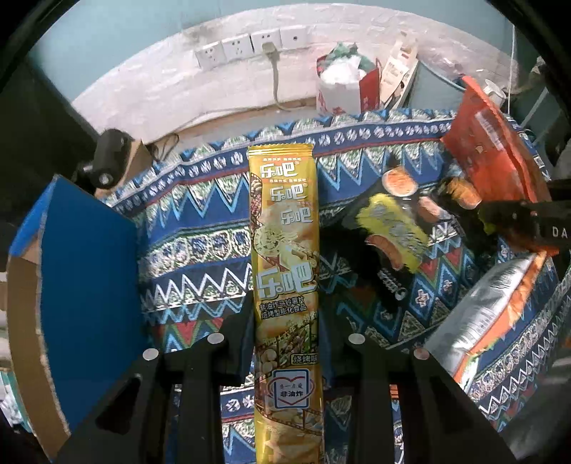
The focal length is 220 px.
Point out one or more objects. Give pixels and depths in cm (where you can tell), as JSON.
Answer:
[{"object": "patterned cloth", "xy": [193, 250], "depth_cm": 16.5}, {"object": "blue cardboard box", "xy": [79, 293]}, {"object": "long yellow snack pack", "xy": [286, 257], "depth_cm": 10.8}]

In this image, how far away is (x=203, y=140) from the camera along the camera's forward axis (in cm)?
70.7

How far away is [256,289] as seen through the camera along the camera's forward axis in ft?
0.34

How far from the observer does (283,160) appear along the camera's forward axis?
128 mm

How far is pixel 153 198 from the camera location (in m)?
0.19

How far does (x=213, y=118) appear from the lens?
0.69 m

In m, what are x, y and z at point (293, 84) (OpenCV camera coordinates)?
(0.032, -0.535, 0.612)

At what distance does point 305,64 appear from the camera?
534 mm

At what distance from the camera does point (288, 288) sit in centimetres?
10.4

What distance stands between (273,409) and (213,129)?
847mm

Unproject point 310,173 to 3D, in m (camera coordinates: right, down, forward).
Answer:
(0.016, -0.040, 0.126)

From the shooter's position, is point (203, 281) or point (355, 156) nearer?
point (203, 281)

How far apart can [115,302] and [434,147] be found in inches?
13.67

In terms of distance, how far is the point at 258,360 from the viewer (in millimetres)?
95

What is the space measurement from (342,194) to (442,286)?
0.13 meters

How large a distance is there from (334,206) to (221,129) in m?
0.71

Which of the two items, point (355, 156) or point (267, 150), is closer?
point (267, 150)

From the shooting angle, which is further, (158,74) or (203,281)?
(158,74)
